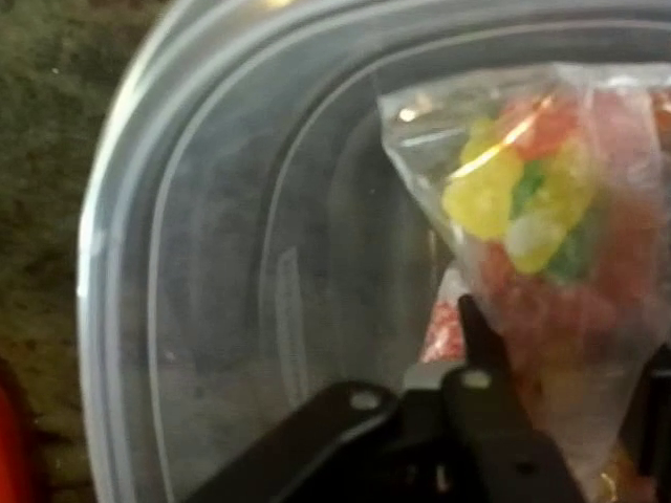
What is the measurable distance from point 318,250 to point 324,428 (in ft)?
0.288

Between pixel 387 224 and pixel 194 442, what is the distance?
8.3cm

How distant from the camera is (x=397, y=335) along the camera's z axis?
0.669 ft

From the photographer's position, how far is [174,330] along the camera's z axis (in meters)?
0.206

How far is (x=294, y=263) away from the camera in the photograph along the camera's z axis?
0.199 meters

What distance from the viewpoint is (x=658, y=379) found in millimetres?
131

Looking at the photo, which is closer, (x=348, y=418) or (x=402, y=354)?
(x=348, y=418)

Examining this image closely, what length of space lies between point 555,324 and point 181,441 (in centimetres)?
11.8

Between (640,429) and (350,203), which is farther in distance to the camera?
(350,203)

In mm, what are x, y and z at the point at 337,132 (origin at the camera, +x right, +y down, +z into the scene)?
(1, -28, 183)

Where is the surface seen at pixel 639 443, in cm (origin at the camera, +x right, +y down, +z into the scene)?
(5.8, 3.7, 14.2)

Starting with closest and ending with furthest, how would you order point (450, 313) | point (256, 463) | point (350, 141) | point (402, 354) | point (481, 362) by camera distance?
point (256, 463) < point (481, 362) < point (450, 313) < point (350, 141) < point (402, 354)

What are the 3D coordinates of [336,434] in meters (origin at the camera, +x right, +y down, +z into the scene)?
(0.000, 0.027, 0.112)

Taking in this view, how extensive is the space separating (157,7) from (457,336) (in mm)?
101

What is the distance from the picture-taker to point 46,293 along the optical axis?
209 mm

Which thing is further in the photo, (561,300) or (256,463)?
(561,300)

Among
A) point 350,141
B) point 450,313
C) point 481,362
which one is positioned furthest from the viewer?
point 350,141

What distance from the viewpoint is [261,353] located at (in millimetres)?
208

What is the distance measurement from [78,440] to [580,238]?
0.155m

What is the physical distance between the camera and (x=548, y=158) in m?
0.142

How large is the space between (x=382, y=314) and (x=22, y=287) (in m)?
0.094

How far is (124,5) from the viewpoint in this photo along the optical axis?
0.597ft

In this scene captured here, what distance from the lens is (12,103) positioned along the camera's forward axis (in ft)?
0.633
